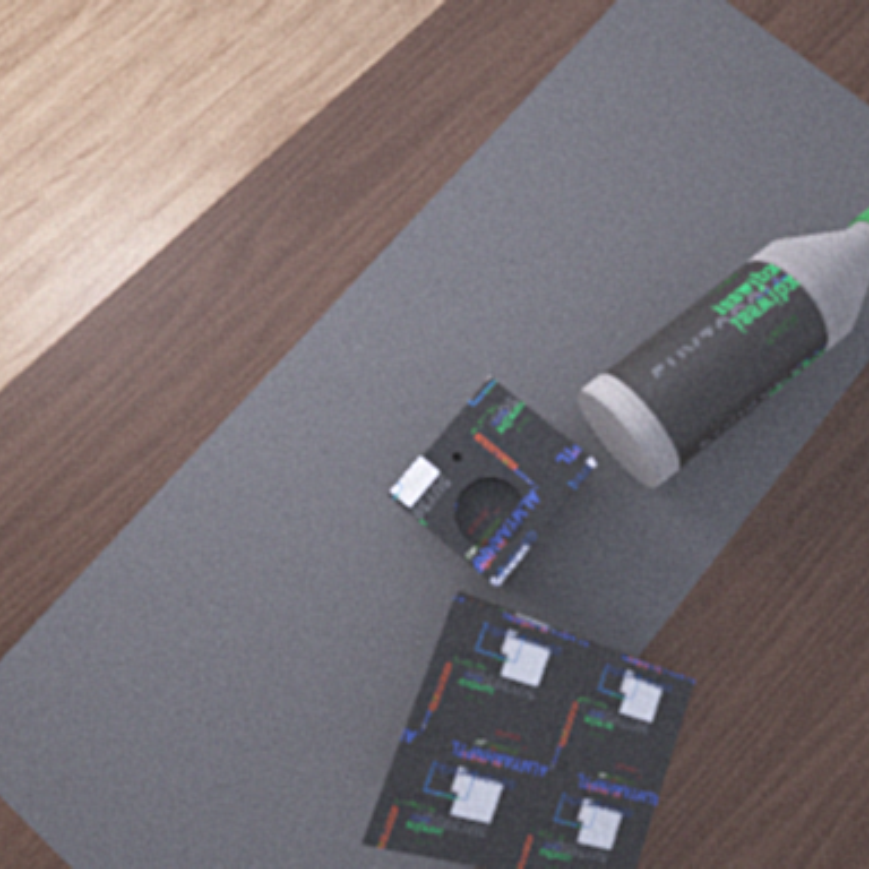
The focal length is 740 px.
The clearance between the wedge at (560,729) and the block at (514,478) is 0.011 m.
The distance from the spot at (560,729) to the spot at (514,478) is 0.131 m.
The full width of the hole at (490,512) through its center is 0.036 m.
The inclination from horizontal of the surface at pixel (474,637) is 26°.
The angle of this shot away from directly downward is 11°.
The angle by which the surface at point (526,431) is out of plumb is 90°.
